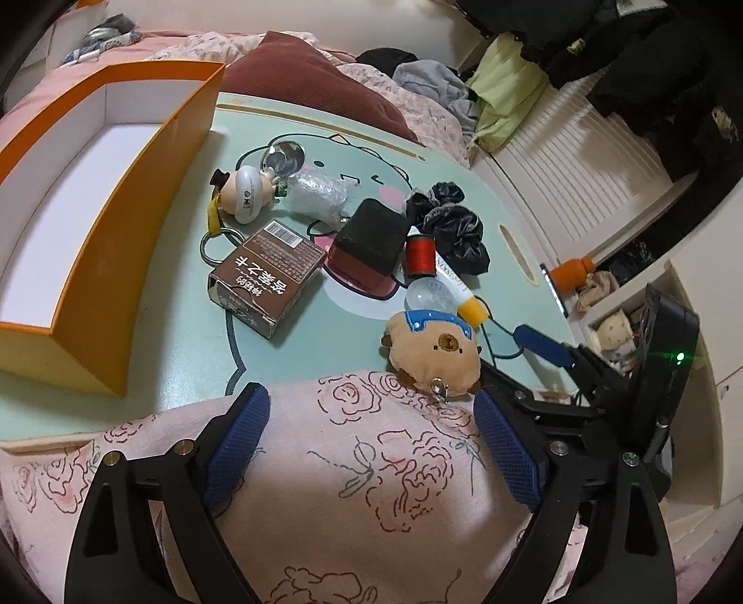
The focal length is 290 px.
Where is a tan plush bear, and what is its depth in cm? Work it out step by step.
Location: (432, 344)
Endpoints: (388, 352), (479, 354)
Span in pixels = sqrt((479 - 388)^2 + (354 - 352)^2) = 91 px
Real span: about 4.7 cm
Depth = focal length * real span / span in pixels = 290 * 4.7 / 91 = 15.0 cm
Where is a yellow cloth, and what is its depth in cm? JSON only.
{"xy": [501, 91], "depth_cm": 69.9}
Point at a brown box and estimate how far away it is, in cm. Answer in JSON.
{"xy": [259, 282], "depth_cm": 12.3}
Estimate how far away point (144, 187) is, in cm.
8.5
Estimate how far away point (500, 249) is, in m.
0.314
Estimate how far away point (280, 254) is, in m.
0.137
